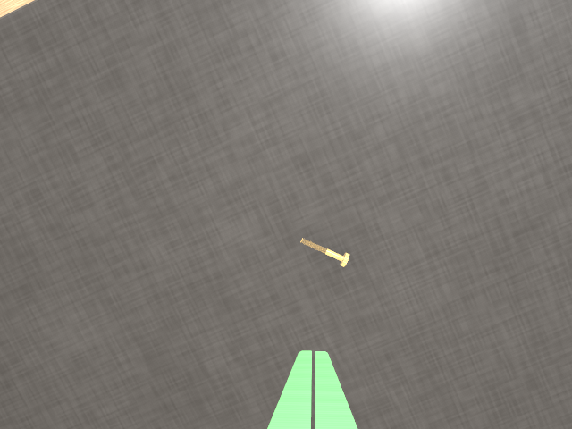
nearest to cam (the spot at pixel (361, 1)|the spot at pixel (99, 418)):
the spot at pixel (361, 1)
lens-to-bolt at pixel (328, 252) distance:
21.3 centimeters
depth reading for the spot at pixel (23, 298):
23.2 centimeters
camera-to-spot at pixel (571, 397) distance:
22.0 centimeters
